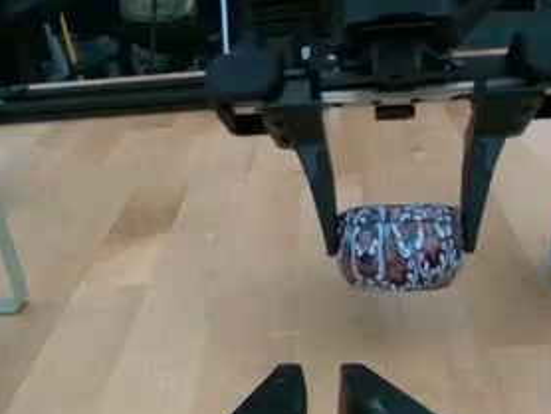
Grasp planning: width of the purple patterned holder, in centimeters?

5.7

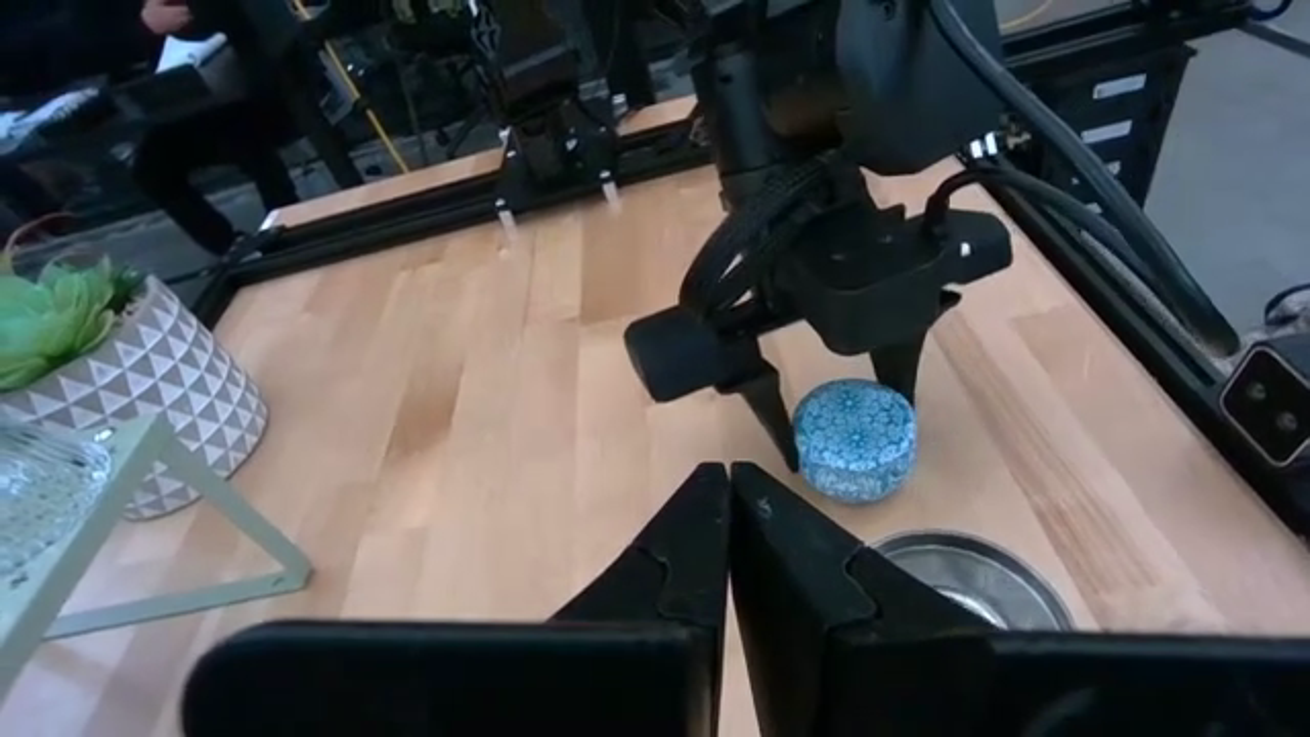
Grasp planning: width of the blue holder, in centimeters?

5.8

